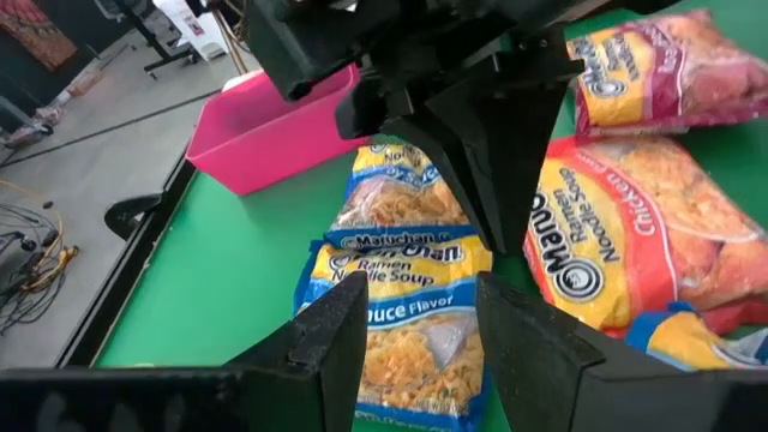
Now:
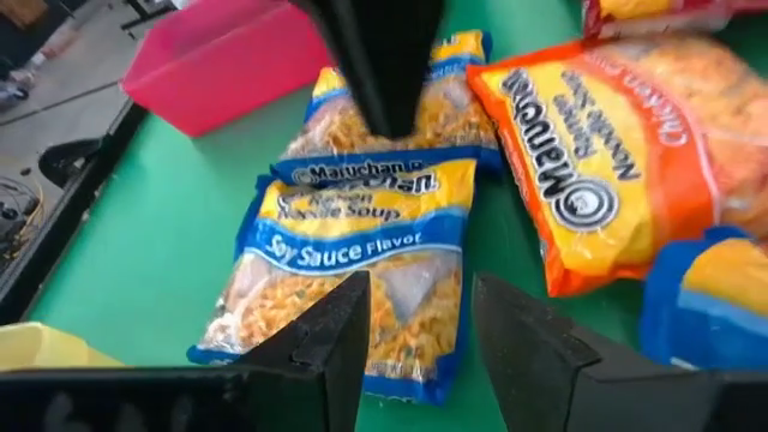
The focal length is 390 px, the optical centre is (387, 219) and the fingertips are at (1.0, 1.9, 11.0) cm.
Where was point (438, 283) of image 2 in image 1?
[467, 339]
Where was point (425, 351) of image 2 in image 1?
[458, 392]
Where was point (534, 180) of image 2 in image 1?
[540, 258]
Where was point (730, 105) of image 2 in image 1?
[686, 202]
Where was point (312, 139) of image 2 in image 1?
[359, 214]
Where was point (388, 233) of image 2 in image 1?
[426, 296]
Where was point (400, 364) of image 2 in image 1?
[439, 402]
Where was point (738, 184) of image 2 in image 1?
[690, 268]
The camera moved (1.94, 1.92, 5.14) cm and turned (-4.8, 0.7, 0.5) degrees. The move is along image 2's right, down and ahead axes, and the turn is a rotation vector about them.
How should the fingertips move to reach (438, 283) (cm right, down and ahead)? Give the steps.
Match in image 1: (467, 339)
Lens distortion: small
Without the rotation = (467, 339) rotated by (4.8, -0.7, -0.5) degrees = (461, 303)
Disparity in x = 461 - 438 = 23 px
Pixels from centre = 461 - 387 = 74 px
Depth = (focal length * move right - pixels from centre * move ahead) / disparity = (390 * 1.94 - 74 * 5.14) / 23 = (756.6 - 380.36) / 23 = 376.24 / 23 = 16.4 cm
Right of the camera = (x - centre x) * depth / focal length = (438 - 387) * 16.4 / 390 = 2.1 cm
Down from the camera = (y - centre y) * depth / focal length = (283 - 219) * 16.4 / 390 = 2.7 cm
Offset = (right, down, depth) - fingertips = (2.1, 2.7, 16.4) - (1.0, 1.9, 11.0) = (1.1, 0.8, 5.4) cm
Between the fingers? no
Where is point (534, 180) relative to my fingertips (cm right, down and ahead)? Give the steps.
Match in image 1: (540, 258)
Lens distortion: small
Without the rotation = (540, 258) rotated by (4.8, -0.7, -0.5) degrees = (534, 224)
Disparity in y = 224 - 180 = 44 px
Pixels from centre = 224 - 219 = 5 px
Depth = (focal length * move down - pixels from centre * move ahead) / disparity = (390 * 1.92 - 5 * 5.14) / 44 = (748.8 - 25.7) / 44 = 723.1 / 44 = 16.4 cm
Right of the camera = (x - centre x) * depth / focal length = (534 - 387) * 16.4 / 390 = 6.2 cm
Down from the camera = (y - centre y) * depth / focal length = (180 - 219) * 16.4 / 390 = -1.6 cm
Offset = (right, down, depth) - fingertips = (6.2, -1.6, 16.4) - (1.0, 1.9, 11.0) = (5.2, -3.5, 5.4) cm
Between the fingers? no
